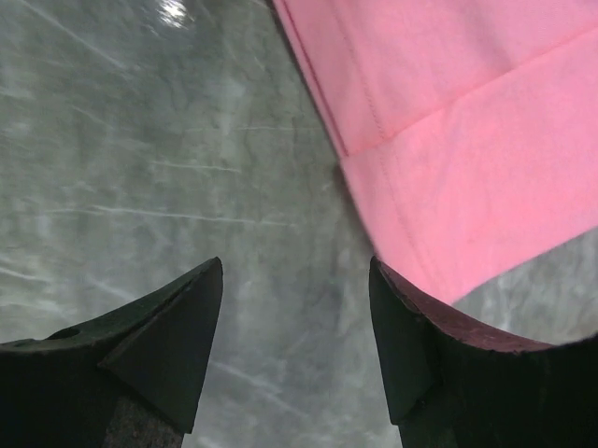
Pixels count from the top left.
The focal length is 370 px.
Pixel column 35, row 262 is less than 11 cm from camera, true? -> no
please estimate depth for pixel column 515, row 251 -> 18.9 cm
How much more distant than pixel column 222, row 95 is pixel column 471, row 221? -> 2.8 cm
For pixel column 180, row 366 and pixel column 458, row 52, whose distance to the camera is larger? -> pixel column 458, row 52
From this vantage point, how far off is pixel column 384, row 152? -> 16.8 cm
